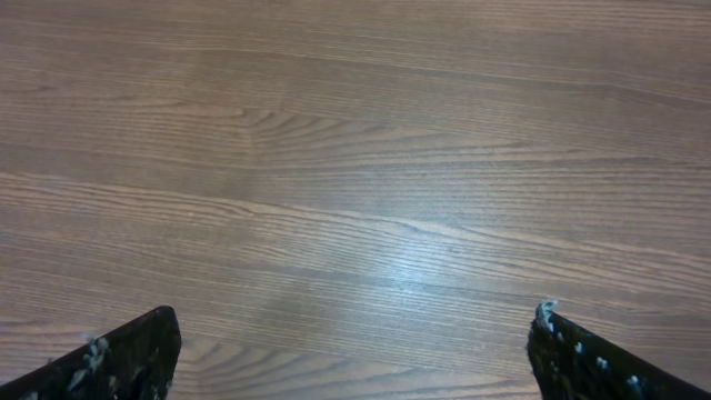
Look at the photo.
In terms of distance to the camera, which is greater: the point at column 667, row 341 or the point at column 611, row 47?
The point at column 611, row 47.
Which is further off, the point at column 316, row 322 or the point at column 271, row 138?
The point at column 271, row 138.
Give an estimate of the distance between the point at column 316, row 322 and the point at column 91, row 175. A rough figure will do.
33 centimeters.
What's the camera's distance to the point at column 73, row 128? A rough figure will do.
46 centimeters.
